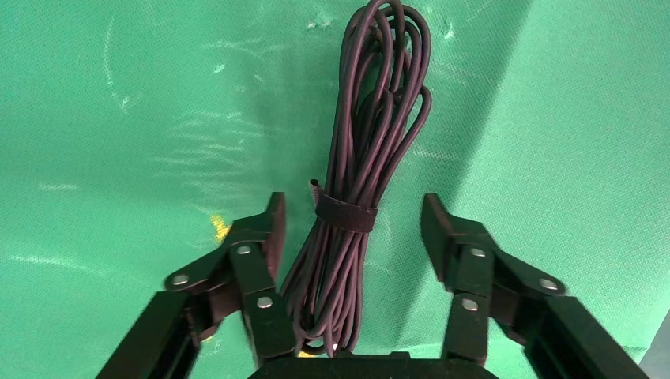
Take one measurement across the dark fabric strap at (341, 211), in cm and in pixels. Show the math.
Actual size ≈ 3.0 cm
Endpoints: (314, 198), (373, 226)
Apparent size = √((373 − 314)² + (226 − 198)²) = 65 px
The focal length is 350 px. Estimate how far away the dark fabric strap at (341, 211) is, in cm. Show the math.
Depth = focal length × actual size ÷ apparent size = 350 × 3.0 ÷ 65 = 16.2 cm
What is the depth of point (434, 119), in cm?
17.2
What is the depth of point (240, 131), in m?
0.169
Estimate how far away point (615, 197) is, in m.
0.186
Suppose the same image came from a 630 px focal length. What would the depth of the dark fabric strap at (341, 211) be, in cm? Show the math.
Depth = focal length × actual size ÷ apparent size = 630 × 3.0 ÷ 65 = 29.1 cm
